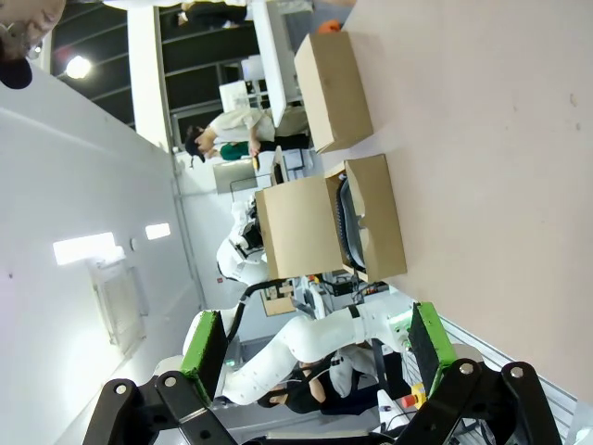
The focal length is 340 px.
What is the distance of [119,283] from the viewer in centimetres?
273.3

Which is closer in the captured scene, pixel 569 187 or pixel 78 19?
pixel 569 187

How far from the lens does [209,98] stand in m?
5.635

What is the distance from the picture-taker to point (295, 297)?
11.299ft

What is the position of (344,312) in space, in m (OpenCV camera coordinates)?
(0.141, 0.251, 0.979)

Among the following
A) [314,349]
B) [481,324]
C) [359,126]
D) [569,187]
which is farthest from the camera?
[314,349]

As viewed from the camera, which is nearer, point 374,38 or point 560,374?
point 560,374

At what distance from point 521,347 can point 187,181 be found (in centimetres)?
578.4

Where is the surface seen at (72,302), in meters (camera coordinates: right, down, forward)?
(-1.534, 0.505, 1.910)

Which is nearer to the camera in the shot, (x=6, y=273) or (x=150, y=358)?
(x=6, y=273)

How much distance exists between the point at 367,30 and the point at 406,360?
1.034 m

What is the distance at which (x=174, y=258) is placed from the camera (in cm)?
475.1

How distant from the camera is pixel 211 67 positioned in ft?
18.148

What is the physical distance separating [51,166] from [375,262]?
2354 mm

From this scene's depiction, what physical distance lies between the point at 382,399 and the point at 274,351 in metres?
0.498

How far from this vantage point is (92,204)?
2.528m

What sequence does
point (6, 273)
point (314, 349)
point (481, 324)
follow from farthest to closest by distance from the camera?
1. point (6, 273)
2. point (314, 349)
3. point (481, 324)

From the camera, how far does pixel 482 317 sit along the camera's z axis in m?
0.407

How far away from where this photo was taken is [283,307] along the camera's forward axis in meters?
3.593

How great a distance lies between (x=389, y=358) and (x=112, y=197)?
9.496 feet

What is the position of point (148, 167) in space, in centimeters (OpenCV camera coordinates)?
(-206.8, -85.6, 433.7)

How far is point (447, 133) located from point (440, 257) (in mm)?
200

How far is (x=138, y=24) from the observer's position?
4.827 m
